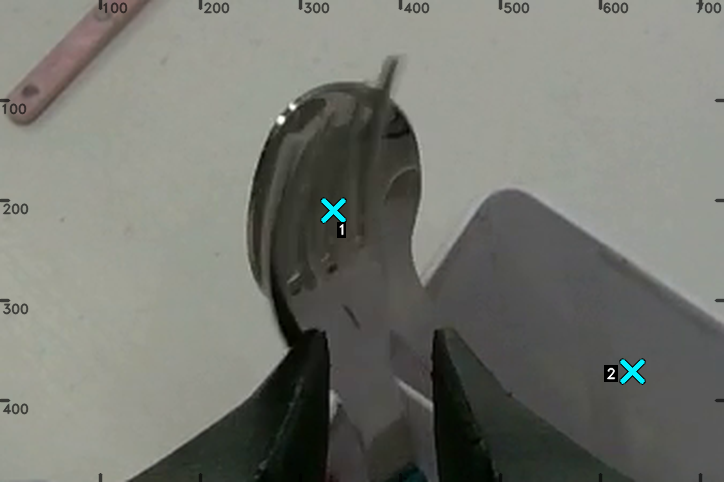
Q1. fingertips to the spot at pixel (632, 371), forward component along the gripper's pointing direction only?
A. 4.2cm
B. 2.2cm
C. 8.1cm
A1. B

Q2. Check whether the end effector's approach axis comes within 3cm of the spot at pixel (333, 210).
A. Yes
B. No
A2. A

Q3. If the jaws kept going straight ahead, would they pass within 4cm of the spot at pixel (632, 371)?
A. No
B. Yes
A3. A

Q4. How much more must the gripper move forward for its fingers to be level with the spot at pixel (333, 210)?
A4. 1.3cm

